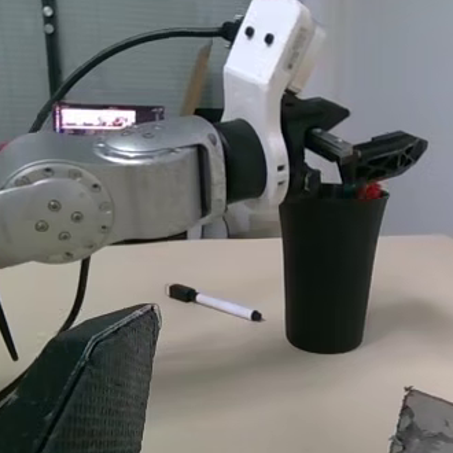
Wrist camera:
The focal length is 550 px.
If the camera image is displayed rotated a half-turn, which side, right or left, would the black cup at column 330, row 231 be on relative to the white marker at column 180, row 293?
Left
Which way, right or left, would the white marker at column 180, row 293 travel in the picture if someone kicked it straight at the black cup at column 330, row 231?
Right
